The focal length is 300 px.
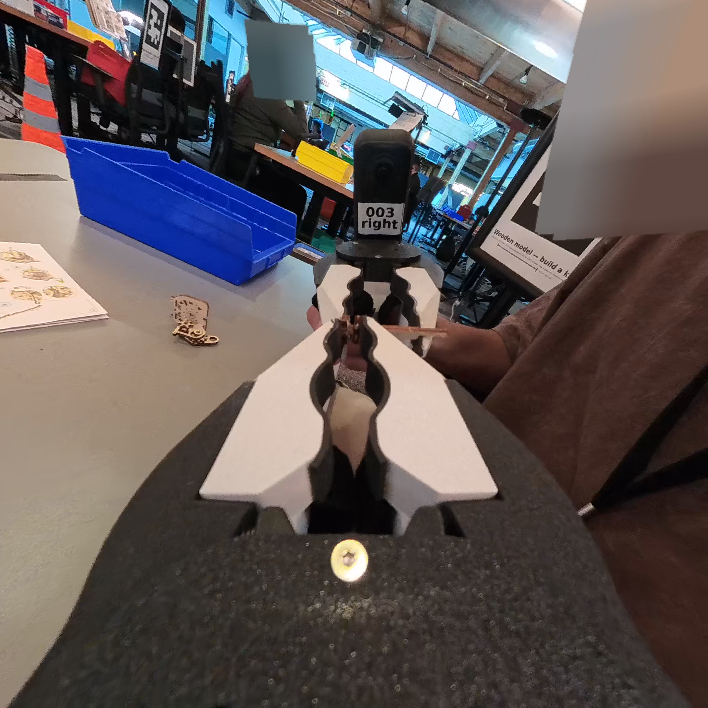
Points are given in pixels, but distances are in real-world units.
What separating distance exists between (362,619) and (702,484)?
221 millimetres

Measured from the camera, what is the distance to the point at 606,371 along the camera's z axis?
234 mm

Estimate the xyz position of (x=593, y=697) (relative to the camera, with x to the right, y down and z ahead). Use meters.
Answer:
(0.030, 0.043, 0.037)

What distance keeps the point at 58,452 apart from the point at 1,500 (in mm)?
35

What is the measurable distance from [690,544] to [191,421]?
1.102 feet

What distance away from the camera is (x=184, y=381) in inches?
11.50

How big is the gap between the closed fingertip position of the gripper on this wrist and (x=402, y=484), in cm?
9.5

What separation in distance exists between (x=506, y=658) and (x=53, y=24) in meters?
3.593

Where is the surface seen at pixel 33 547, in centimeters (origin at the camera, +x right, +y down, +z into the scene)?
(-17.6, 10.6, 16.3)

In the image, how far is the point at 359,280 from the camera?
21.8 cm

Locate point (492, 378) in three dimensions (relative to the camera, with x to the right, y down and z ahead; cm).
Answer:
(17.4, 3.0, 37.1)

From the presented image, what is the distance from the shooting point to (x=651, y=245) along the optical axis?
0.786ft

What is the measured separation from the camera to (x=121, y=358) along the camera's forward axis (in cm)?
28.5

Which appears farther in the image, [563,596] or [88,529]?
[88,529]

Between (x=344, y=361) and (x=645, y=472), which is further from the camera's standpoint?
(x=344, y=361)

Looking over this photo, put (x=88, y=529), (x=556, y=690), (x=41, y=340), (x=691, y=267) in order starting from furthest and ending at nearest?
1. (x=41, y=340)
2. (x=691, y=267)
3. (x=88, y=529)
4. (x=556, y=690)

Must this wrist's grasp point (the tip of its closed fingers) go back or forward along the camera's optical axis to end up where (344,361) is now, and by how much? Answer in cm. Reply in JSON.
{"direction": "forward", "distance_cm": 12.1}

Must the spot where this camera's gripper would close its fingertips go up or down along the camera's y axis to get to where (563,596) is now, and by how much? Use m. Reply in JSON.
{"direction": "down", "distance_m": 0.054}

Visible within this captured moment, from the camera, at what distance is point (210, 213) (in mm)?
424

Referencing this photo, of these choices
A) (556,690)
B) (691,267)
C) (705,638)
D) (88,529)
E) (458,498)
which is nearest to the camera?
(556,690)

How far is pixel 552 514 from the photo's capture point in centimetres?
6.0

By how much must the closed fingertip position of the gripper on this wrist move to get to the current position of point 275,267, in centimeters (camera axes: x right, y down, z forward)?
(-16.3, -16.4, 46.2)

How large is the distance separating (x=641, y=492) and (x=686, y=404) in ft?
0.193

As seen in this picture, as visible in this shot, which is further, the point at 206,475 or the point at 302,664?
the point at 206,475

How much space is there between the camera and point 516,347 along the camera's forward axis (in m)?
0.363

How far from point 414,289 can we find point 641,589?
0.676 feet

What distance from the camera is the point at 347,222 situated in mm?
3117
